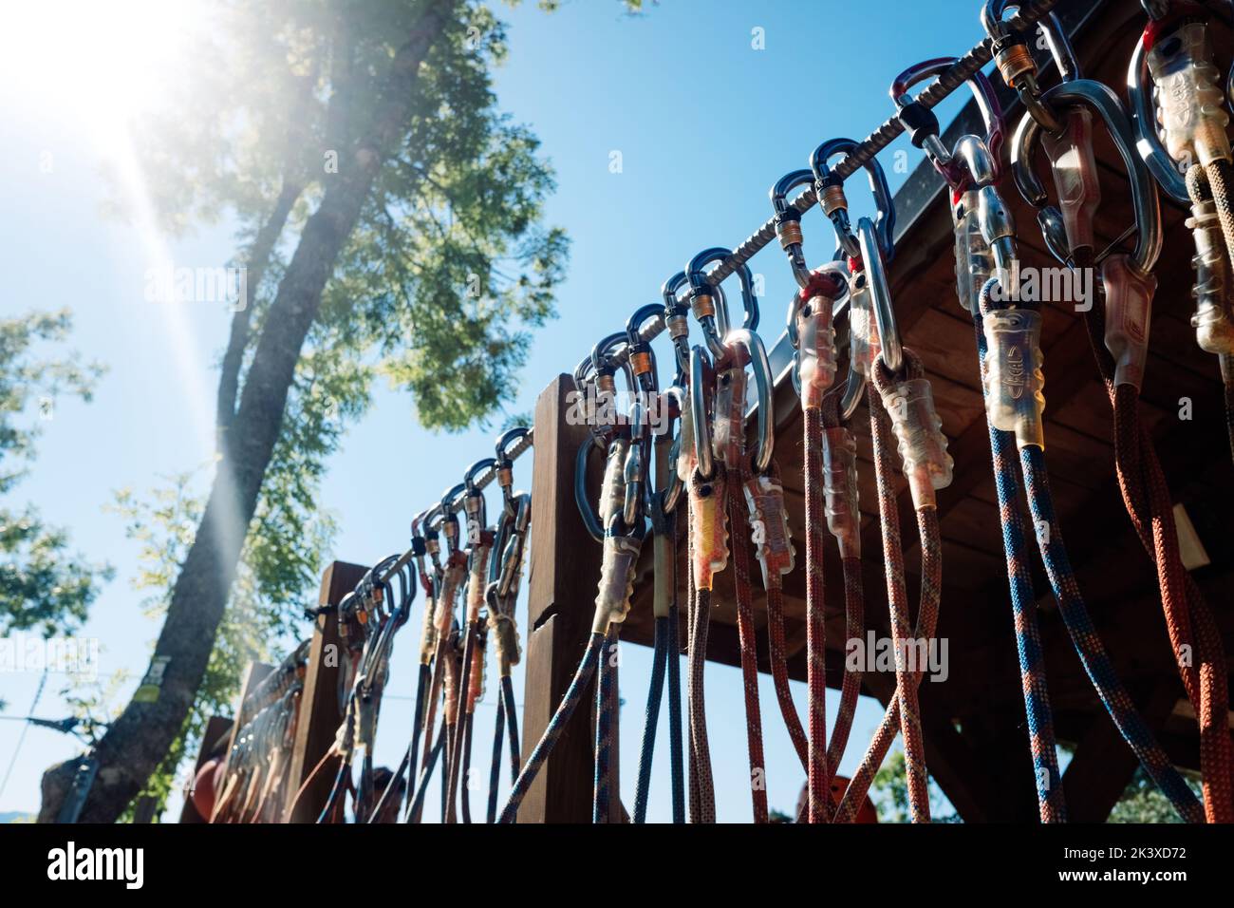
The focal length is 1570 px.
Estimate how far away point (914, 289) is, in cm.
130.7
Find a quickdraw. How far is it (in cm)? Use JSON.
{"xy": [1020, 386], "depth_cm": 85.4}
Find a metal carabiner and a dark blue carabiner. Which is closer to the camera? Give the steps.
Metal carabiner: at (1124, 148), depth ≈ 86.4 cm
Dark blue carabiner: at (840, 204), depth ≈ 107.4 cm
Compare the depths: 86.4 < 107.4
Closer: metal carabiner
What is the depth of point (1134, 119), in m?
0.864
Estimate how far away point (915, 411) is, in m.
0.933
